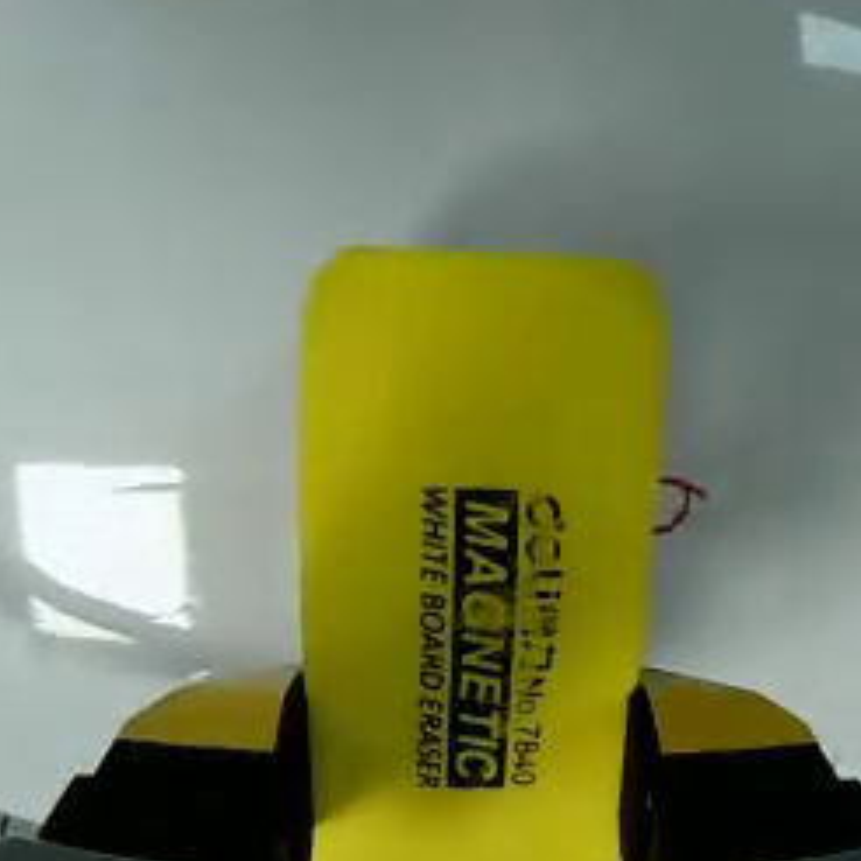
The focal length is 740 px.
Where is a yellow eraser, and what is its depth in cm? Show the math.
Location: (484, 393)
Opposite edges: (302, 591), (645, 591)
Apparent size = 645 − 302 = 343 px
Real size ≈ 4.3 cm
Distance = focal length × real size / apparent size = 740 × 4.3 / 343 = 9.3 cm
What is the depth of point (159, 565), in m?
0.15
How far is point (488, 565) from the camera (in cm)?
8.7
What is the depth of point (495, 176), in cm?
15.3
